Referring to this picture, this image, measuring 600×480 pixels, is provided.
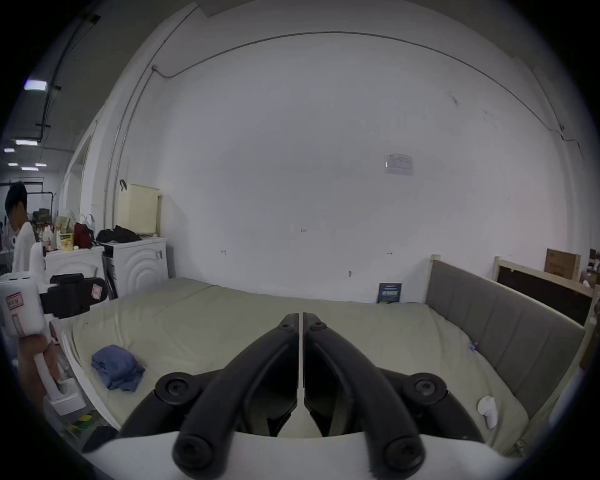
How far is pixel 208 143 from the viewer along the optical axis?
1.301 metres

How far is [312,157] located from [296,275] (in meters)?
0.849

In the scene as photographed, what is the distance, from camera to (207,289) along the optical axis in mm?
1171

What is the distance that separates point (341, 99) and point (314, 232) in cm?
109.1

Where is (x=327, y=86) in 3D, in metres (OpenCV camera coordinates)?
(0.229, -1.265, 1.092)

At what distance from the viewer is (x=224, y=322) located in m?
0.780

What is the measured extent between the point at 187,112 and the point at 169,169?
0.661 m

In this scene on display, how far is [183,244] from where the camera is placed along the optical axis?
55.96 inches

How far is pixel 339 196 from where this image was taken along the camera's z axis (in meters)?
1.163

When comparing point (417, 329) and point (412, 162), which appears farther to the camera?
point (412, 162)

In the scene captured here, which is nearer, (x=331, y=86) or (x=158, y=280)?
(x=331, y=86)

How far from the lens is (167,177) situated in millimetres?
1412

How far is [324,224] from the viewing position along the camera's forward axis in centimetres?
119.4

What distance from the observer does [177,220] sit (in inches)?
55.75

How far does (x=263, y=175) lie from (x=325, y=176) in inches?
17.72

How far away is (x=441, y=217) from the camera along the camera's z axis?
40.58 inches

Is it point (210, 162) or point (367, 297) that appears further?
point (210, 162)

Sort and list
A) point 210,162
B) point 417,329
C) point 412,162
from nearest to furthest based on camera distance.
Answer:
point 417,329, point 412,162, point 210,162

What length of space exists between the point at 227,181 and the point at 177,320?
1059 millimetres

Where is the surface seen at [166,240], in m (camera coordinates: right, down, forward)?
(-1.221, 0.005, 1.327)

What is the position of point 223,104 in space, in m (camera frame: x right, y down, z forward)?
(-0.726, -1.277, 1.251)

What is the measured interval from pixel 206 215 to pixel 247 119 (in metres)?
0.886

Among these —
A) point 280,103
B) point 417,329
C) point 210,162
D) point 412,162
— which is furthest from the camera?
point 210,162
